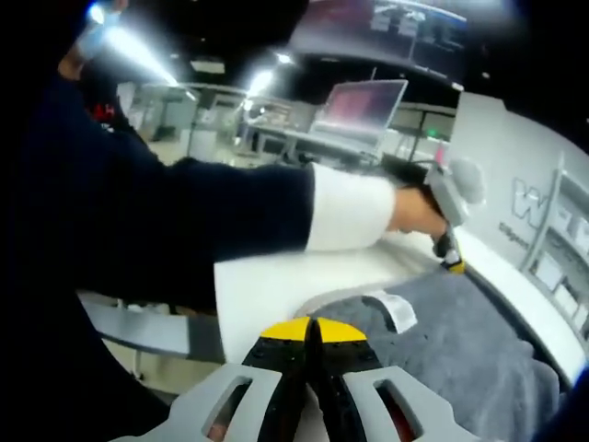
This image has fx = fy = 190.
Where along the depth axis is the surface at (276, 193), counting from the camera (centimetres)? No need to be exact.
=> 17 centimetres
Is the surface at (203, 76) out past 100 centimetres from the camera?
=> Yes
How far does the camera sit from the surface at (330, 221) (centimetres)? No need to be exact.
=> 18 centimetres
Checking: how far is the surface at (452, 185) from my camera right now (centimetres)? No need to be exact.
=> 19 centimetres
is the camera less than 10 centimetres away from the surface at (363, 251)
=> No
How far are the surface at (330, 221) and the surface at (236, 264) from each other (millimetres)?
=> 95 millimetres
